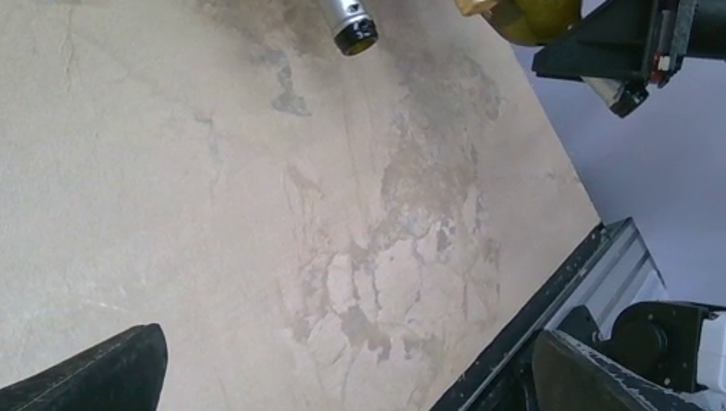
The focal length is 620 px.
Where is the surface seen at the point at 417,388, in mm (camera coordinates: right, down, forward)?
(40, 135, 450)

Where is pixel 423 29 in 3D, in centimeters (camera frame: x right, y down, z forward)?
(5.9, -17.1, 61.3)

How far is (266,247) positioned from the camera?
1.338 feet

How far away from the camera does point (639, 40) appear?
438 mm

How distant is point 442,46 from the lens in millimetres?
625

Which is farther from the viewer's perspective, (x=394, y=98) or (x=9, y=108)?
(x=394, y=98)

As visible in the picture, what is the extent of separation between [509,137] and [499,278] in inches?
6.57

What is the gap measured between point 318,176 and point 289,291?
9.4cm

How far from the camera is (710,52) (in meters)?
0.434

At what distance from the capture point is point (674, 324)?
0.446m

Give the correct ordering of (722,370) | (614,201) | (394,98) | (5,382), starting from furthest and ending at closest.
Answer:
(614,201), (394,98), (722,370), (5,382)

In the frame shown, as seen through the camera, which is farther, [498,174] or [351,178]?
[498,174]

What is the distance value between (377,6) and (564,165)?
0.288 metres

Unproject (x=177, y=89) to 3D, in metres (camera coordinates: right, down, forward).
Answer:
(-0.119, -0.074, 0.406)

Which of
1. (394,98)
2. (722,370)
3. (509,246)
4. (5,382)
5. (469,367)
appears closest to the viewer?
(5,382)

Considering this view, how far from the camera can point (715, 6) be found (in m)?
0.417

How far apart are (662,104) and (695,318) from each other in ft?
1.101

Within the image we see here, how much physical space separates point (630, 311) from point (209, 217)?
32.9 cm

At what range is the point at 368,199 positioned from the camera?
48.5cm

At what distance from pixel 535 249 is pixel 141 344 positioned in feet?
1.737

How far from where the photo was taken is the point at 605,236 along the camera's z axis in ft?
2.371

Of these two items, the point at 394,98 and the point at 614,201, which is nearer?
the point at 394,98

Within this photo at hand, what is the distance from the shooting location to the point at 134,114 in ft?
1.248
